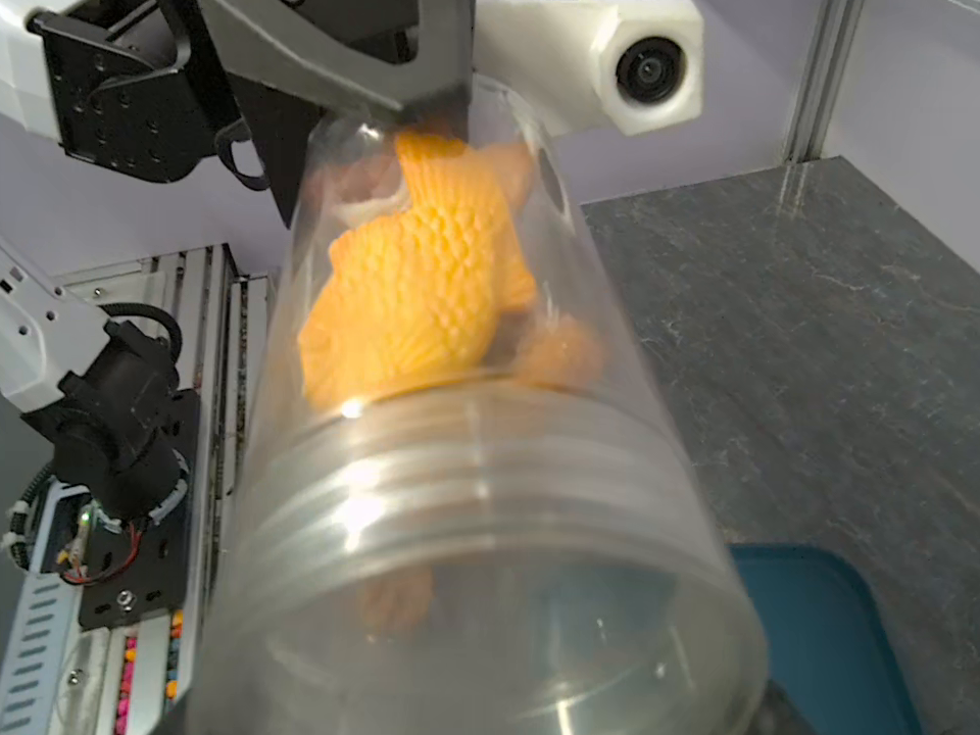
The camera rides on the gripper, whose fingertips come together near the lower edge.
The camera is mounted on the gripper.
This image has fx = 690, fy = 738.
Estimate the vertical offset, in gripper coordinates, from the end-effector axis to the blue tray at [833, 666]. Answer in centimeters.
down by 28.9
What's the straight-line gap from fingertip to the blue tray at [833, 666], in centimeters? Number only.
43.3
